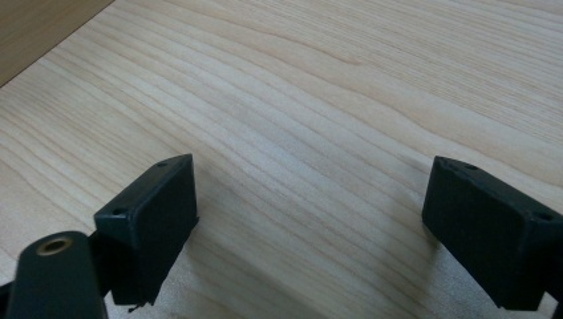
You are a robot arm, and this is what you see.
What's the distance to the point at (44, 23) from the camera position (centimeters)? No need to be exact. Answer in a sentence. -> Relative to the camera, the point at (44, 23) sits at a depth of 14 cm.
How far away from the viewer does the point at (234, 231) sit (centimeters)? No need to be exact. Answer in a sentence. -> The distance between the lens and the point at (234, 231) is 10 cm.
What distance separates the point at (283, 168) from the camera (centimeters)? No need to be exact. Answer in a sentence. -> The camera depth at the point at (283, 168) is 11 cm.
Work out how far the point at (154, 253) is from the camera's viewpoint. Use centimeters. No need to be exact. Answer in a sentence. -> The point at (154, 253) is at a depth of 7 cm.
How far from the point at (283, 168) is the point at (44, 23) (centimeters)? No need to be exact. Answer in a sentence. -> The distance from the point at (44, 23) to the point at (283, 168) is 14 cm.
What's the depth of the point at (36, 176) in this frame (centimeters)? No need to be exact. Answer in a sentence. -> Looking through the camera, the point at (36, 176) is about 11 cm away.
